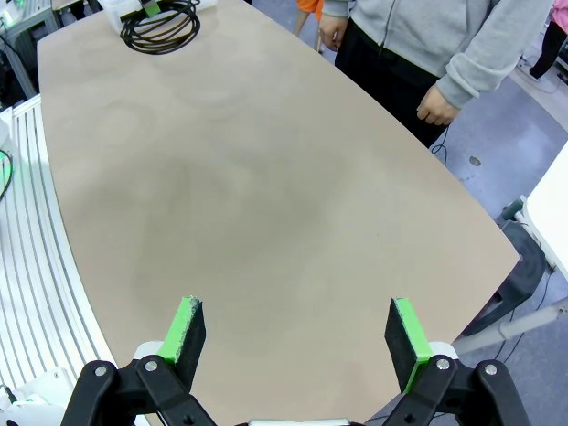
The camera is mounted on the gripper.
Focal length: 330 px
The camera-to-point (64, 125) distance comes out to 53.3 cm.
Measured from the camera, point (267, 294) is 40.9 cm away.
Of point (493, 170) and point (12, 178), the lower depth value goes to point (12, 178).
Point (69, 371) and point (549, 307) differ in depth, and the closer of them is point (69, 371).
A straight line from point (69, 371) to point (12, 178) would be 52.1 cm long.
